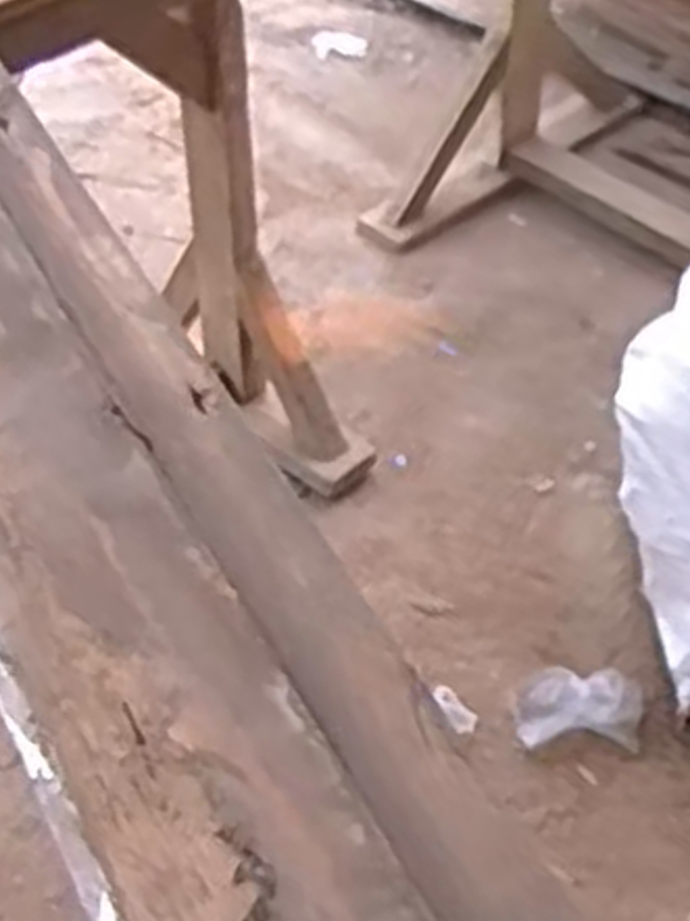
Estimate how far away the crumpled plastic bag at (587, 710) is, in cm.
174.1
